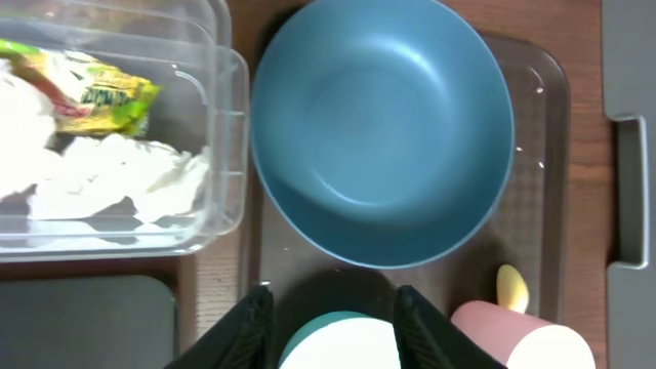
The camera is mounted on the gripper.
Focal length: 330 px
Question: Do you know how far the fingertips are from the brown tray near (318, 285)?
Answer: Roughly 183 millimetres.

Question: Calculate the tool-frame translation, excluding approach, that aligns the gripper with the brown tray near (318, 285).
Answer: Left by 10 millimetres; down by 121 millimetres.

